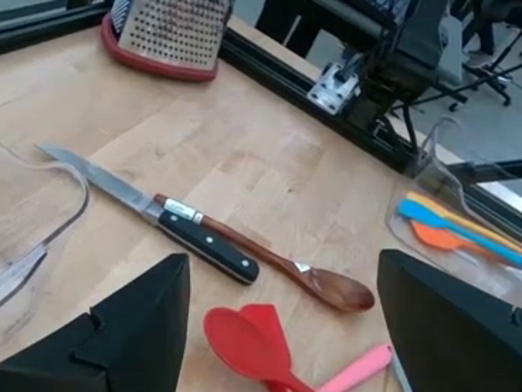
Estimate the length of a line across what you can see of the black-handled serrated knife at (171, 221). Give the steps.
Real size: about 21.2 cm
Endpoints: (56, 147), (256, 276)
Size in the image = sqrt((256 - 56)^2 + (276 - 147)^2) = 238 px
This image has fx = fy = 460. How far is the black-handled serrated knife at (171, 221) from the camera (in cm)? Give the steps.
Depth = focal length * real size / size in the image = 460 * 21.2 / 238 = 41.0 cm
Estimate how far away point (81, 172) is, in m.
0.405
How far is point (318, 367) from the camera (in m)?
0.365
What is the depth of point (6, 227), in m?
0.340
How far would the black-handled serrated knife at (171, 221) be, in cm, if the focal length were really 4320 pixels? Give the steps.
Depth = focal length * real size / size in the image = 4320 * 21.2 / 238 = 384.8 cm
